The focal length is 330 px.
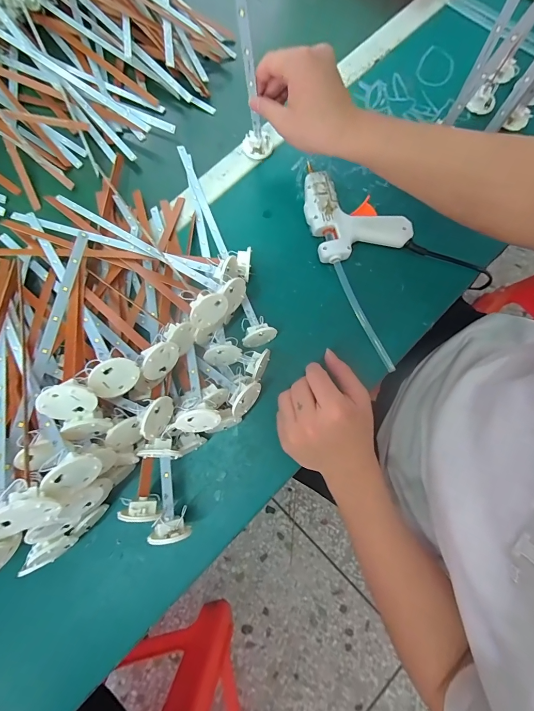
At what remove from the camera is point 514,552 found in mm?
221

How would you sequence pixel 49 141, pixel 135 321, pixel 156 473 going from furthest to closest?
pixel 49 141 > pixel 135 321 > pixel 156 473

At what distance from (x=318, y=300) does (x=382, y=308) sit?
77 millimetres

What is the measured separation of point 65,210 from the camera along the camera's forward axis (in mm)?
409

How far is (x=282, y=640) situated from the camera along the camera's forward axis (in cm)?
98.3

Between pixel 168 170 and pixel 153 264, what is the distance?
0.538 feet

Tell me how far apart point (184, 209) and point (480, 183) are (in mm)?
323

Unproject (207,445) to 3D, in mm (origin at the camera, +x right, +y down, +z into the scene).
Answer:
(-64, 97, 352)

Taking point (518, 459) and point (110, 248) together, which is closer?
point (518, 459)

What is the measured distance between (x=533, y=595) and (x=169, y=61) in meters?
0.64

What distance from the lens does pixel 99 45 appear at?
0.47m

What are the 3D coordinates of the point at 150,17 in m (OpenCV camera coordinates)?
(-0.165, -0.478, 0.464)

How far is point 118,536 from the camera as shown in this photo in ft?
1.10

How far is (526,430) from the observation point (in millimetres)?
259

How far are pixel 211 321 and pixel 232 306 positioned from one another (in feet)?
0.11

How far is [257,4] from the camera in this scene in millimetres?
588

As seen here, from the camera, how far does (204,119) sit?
46.4 cm

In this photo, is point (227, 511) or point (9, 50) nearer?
point (227, 511)

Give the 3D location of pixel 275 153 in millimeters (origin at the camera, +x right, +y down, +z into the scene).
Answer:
(11, -267, 433)

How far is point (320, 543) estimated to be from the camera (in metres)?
1.03

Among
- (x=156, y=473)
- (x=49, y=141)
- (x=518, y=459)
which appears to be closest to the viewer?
(x=518, y=459)

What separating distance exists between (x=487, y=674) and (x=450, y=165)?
15.85 inches

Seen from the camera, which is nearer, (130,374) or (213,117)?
(130,374)
